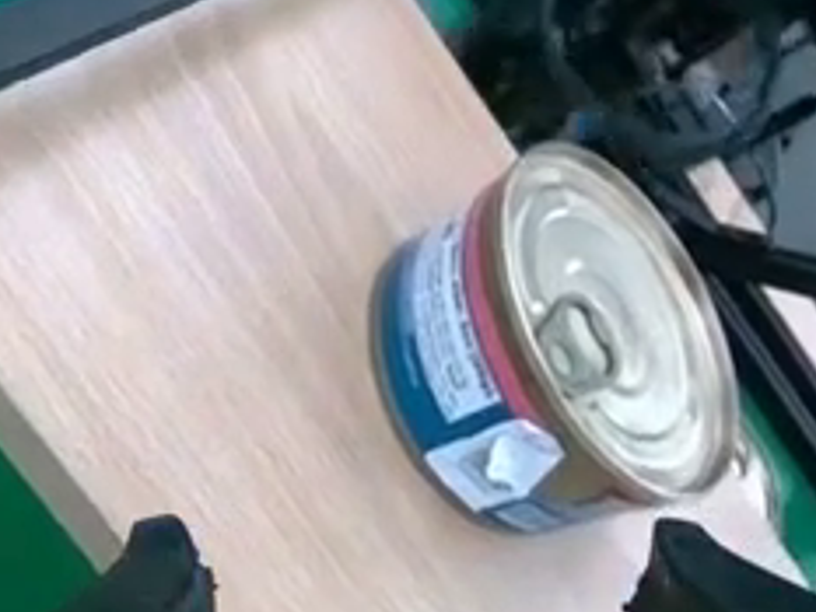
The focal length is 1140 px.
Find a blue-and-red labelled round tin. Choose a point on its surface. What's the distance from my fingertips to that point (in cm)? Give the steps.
Where the fingertips would meet: pixel (421, 587), depth ≈ 11.0 cm
Blue-and-red labelled round tin: pixel (551, 340), depth ≈ 23.7 cm
Forward = object depth − fingertip depth = 23.7 − 11.0 = 12.7 cm
Right of the fingertips ≈ 3.9 cm
Down from the fingertips ≈ -2.9 cm
Straight-line distance = √(forward² + right² + down²) = √(12.7² + 3.9² + (-2.9)²) = 13.6 cm
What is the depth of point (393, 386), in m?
0.25
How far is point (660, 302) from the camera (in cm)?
27.2
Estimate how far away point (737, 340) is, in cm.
72.8
